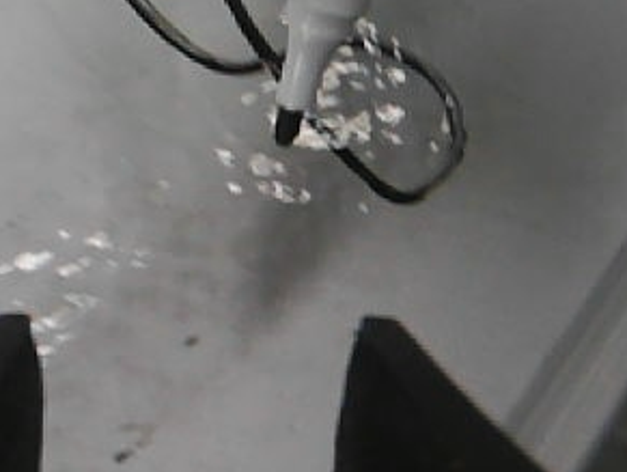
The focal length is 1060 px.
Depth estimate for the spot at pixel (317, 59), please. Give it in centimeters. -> 19 cm.
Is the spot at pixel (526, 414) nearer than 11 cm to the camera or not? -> No.
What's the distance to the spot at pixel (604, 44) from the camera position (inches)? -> 12 in.
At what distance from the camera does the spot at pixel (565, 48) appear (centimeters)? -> 29 cm.
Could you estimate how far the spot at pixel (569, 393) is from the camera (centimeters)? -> 26 cm.
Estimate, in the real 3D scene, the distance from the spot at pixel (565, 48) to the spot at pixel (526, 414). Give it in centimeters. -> 10 cm.
